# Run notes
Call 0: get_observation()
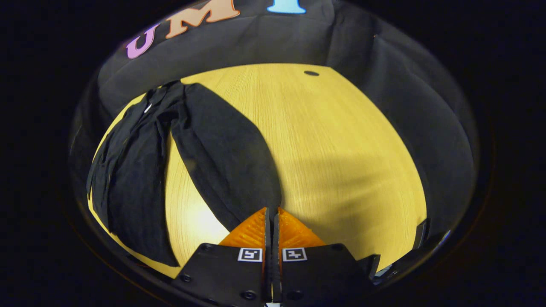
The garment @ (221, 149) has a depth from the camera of 0.20 meters.
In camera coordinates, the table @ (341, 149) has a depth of 0.22 meters.
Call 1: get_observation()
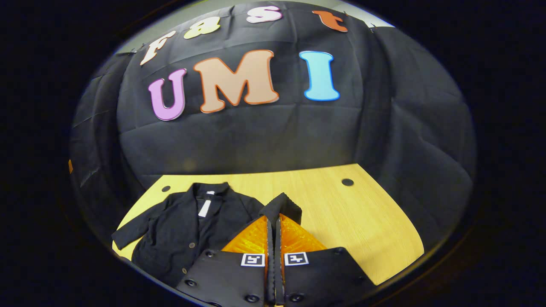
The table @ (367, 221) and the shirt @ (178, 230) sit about 0.59 meters from each other.
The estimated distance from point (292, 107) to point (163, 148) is 0.73 meters.
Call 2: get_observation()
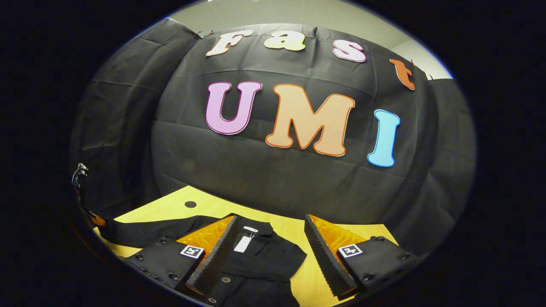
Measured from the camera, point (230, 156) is 0.66 meters away.
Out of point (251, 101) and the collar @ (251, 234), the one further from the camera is point (251, 101).
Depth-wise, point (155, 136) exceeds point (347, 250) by 0.66 meters.
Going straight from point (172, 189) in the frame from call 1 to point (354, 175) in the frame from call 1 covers 0.89 meters.
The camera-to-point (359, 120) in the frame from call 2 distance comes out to 0.51 meters.
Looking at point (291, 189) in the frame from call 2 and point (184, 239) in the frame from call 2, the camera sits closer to point (184, 239) in the frame from call 2.
